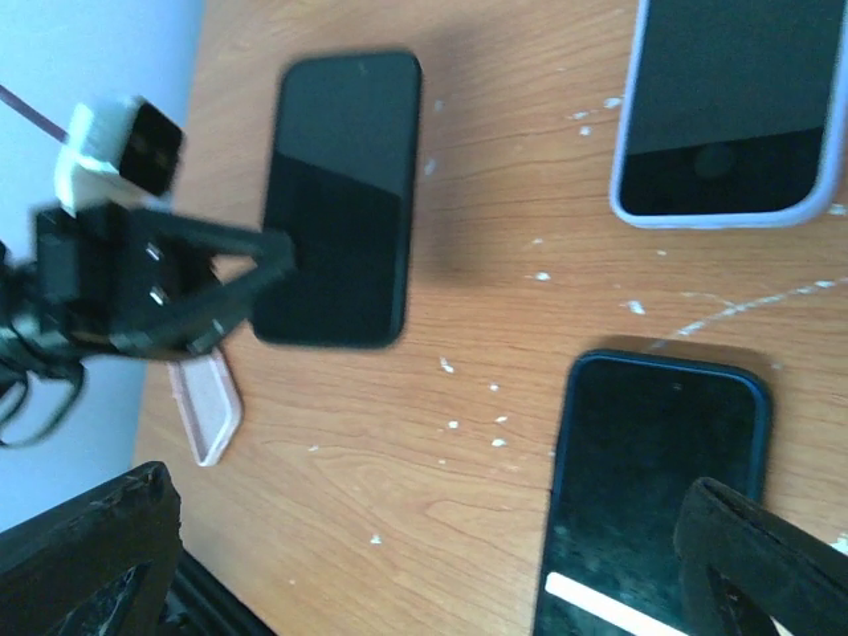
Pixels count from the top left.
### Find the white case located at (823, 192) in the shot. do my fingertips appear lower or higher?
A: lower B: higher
A

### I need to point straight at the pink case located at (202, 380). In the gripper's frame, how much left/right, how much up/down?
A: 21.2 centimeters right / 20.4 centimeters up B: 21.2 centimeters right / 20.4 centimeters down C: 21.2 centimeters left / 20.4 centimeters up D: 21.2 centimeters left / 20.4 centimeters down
D

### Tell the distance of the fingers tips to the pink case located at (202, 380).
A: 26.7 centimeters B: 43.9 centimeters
B

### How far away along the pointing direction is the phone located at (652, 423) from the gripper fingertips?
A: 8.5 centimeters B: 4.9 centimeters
A

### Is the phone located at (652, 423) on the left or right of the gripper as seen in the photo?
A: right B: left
A

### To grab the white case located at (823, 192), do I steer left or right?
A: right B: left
A

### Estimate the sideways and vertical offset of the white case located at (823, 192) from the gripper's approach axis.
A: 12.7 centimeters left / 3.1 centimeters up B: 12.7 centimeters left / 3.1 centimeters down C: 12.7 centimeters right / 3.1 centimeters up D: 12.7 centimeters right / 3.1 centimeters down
C

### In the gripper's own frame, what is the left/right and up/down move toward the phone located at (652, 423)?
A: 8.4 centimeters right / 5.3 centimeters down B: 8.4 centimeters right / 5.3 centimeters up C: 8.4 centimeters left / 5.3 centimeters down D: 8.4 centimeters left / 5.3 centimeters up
A

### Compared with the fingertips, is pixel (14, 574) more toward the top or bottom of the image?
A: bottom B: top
A

